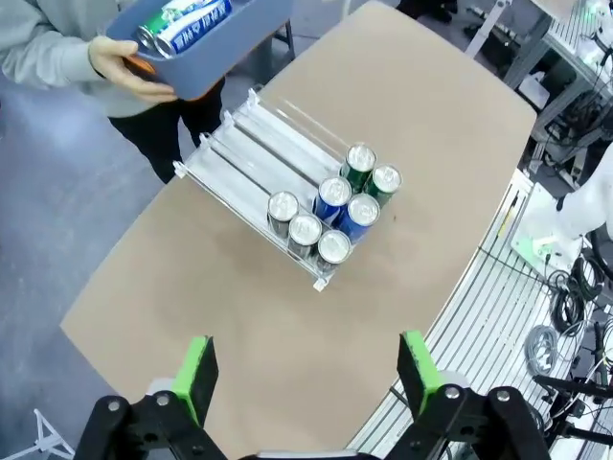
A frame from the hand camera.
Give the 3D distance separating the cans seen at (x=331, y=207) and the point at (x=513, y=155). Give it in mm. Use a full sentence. The Euclidean distance from the cans seen at (x=331, y=207) to the point at (x=513, y=155) measures 555mm.
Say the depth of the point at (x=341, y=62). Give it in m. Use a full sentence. In camera coordinates, the point at (x=341, y=62) has a depth of 0.775m.
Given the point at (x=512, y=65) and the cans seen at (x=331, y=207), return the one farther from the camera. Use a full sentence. Checking the point at (x=512, y=65) against the cans seen at (x=331, y=207), the farther from the camera turns out to be the point at (x=512, y=65).
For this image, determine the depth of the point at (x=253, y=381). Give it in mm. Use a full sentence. In this image, the depth of the point at (x=253, y=381) is roughly 590mm.
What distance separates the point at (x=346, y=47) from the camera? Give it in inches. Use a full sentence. Along the camera's viewing axis, the point at (x=346, y=47) is 31.1in out.
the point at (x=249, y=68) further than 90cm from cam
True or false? True.
